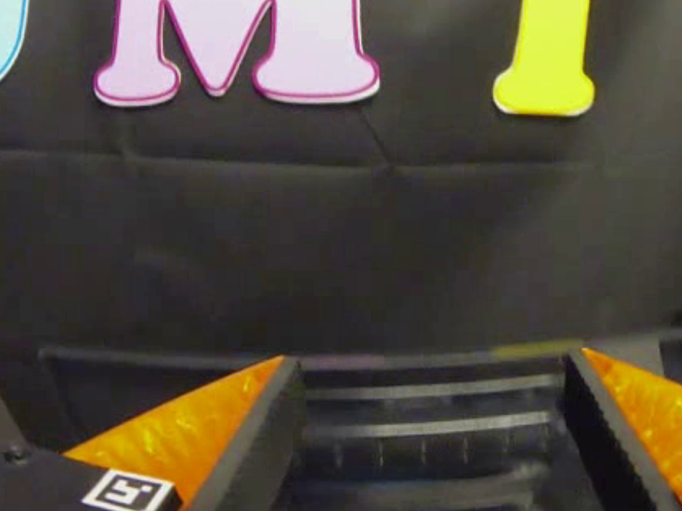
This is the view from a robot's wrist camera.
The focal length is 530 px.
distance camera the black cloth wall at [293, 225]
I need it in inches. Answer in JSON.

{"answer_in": 26.1}

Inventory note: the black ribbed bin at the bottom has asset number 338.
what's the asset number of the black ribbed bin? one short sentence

The black ribbed bin's asset number is 338.

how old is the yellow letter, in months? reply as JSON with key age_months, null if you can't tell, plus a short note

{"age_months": null, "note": "can't tell age from the photo"}

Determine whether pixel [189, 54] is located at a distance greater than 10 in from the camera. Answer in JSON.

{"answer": true}

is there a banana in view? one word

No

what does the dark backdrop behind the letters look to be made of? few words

black fabric or thin plastic sheeting

